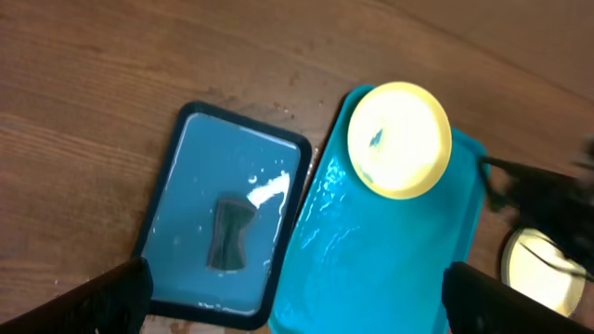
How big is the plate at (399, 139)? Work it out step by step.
Physical span ≈ 19.0 cm
Edges: (399, 82), (399, 199)
Span in pixels = 199 - 82 = 117 px
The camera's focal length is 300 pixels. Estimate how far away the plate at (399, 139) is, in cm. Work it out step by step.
Depth = focal length × physical span / span in pixels = 300 × 19.0 / 117 = 48.7 cm
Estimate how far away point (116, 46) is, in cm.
40.9
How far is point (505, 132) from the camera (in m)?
0.580
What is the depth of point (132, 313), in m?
0.085
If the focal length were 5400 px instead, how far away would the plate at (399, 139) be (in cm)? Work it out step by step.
Depth = focal length × physical span / span in pixels = 5400 × 19.0 / 117 = 876.9 cm
